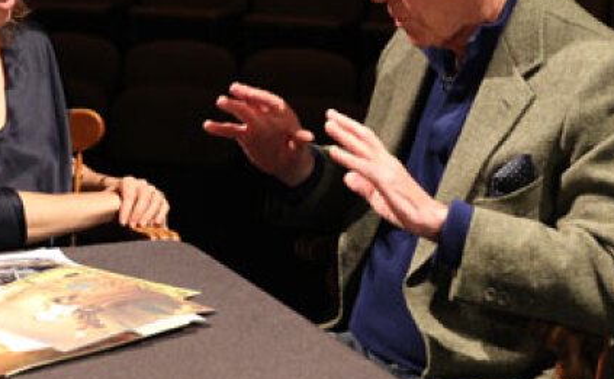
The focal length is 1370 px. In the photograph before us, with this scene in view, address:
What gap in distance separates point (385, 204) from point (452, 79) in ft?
1.02

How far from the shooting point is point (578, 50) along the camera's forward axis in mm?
1472

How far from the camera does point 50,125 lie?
1873 mm

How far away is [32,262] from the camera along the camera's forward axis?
143cm

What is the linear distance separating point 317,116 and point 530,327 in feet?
7.09

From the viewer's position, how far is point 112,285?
1.35 metres

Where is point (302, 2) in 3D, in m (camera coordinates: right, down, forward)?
(-0.01, -0.60, 4.37)

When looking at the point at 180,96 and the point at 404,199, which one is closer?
the point at 404,199

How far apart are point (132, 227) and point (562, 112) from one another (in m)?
0.60

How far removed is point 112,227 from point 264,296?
92 cm

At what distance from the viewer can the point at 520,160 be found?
4.75 feet

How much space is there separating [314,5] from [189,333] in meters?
3.18

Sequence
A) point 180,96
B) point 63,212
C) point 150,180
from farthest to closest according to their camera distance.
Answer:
point 180,96
point 150,180
point 63,212

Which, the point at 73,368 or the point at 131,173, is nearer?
the point at 73,368

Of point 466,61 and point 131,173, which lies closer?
point 466,61

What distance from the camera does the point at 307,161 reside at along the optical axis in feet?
5.53

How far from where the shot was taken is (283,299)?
10.0 feet

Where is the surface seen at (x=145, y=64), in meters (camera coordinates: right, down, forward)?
(-0.48, -0.37, 4.07)

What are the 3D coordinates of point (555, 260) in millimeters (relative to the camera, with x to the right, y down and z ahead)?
(242, 69, 1363)

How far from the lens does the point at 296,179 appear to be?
1.69m

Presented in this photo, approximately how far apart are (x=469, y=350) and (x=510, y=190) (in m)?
0.17

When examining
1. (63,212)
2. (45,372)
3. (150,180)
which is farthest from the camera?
(150,180)

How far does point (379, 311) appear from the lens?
5.22 feet
